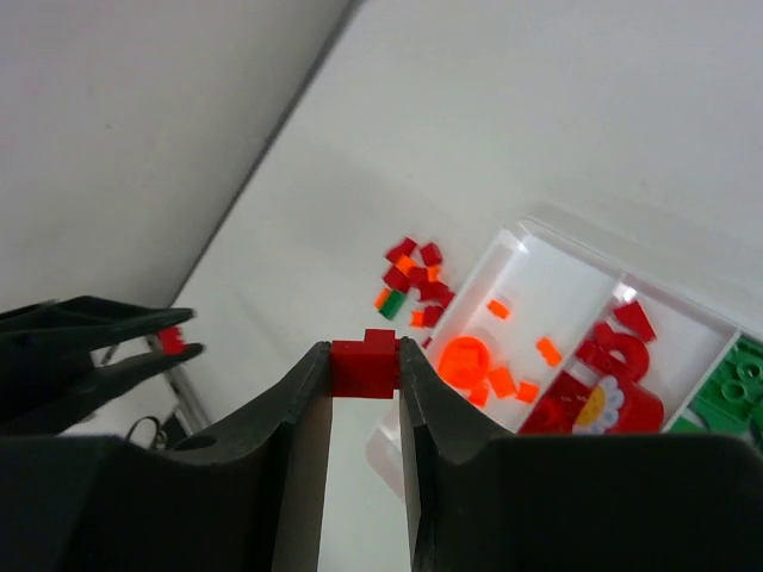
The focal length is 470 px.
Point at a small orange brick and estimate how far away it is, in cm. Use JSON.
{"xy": [494, 304], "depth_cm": 42.5}
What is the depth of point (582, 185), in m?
0.42
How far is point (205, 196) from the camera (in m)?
0.76
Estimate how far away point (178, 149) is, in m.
0.69
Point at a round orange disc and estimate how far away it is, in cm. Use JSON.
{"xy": [465, 360], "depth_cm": 41.6}
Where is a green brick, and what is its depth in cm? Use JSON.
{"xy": [394, 304], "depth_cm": 49.2}
